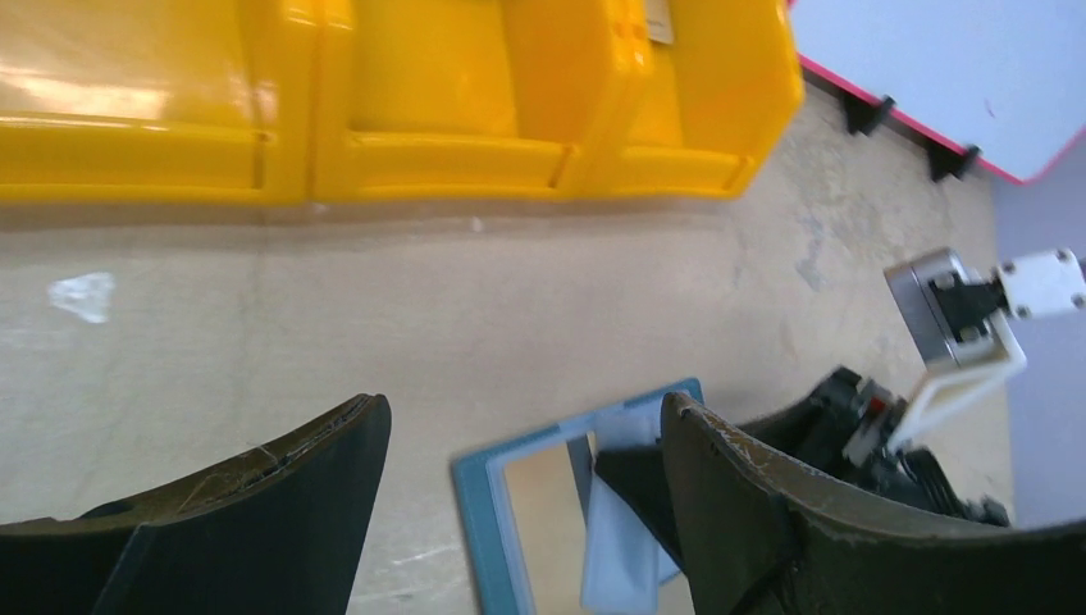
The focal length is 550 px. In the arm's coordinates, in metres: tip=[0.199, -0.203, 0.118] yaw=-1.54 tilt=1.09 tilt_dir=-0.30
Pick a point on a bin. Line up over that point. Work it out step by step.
Bin: pixel (473, 90)
Where the gripper would land: (400, 404)
Gap right in the picture ≈ 0.026 m
Gap up in the picture ≈ 0.150 m
Picture right, in the arm's axes = (cos(yaw), sin(yaw)) = (cos(-1.54), sin(-1.54)) = (0.031, -1.000)
Picture up, in the arm's axes = (-sin(yaw), cos(yaw)) = (1.000, 0.031)
Move = gap right × picture right + gap up × picture up = 0.026 × (0.031, -1.000) + 0.150 × (1.000, 0.031) = (0.151, -0.021) m
Goal = tip + move = (0.199, -0.203) + (0.151, -0.021) = (0.350, -0.224) m
Length of the move = √(0.151² + (-0.021)²) = 0.152 m
Lined up before moving (within 0.02 m)? 0.152 ≥ 0.02, so no
